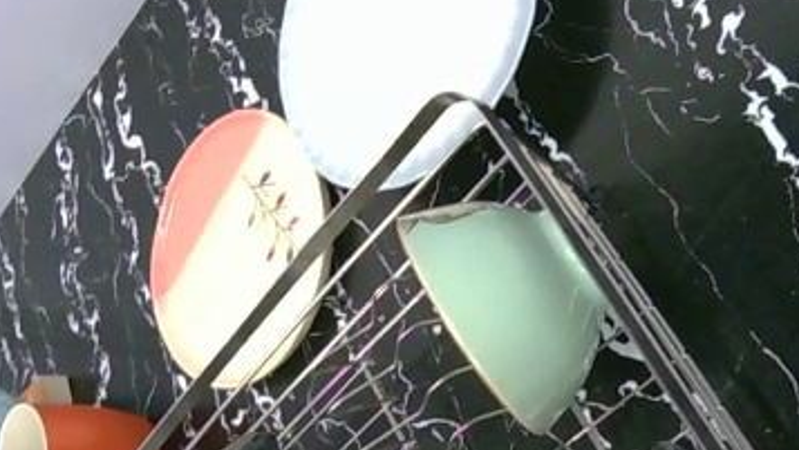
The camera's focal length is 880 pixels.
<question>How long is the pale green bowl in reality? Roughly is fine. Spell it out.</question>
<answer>Ninety-eight millimetres.</answer>
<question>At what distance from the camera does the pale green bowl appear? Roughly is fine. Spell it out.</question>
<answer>Three hundred sixty-three millimetres.</answer>
